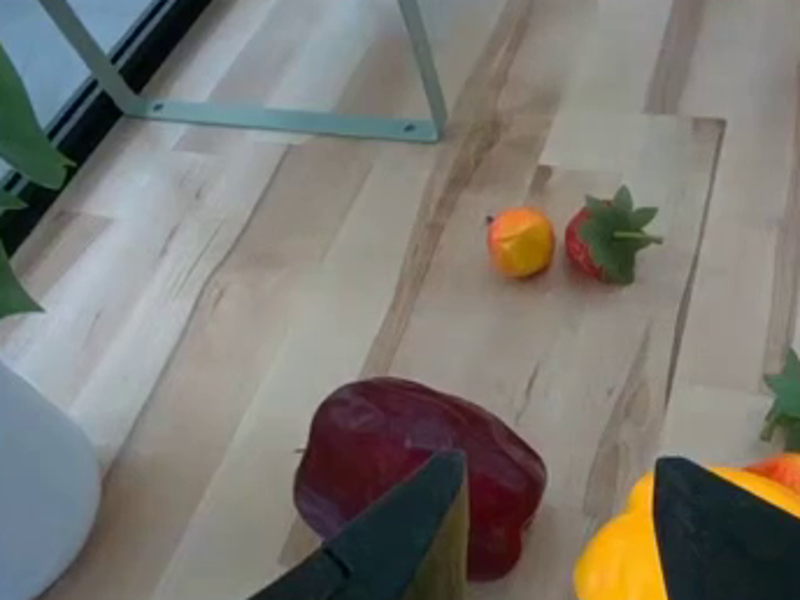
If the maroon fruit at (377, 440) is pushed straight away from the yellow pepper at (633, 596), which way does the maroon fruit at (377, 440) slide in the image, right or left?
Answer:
Left.
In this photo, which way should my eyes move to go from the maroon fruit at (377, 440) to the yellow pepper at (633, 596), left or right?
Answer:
Right.
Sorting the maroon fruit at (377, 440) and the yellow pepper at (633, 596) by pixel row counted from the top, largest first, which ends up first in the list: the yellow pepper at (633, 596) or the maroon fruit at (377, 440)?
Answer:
The yellow pepper.
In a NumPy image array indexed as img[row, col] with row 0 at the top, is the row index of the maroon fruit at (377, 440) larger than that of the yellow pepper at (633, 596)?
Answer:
No.
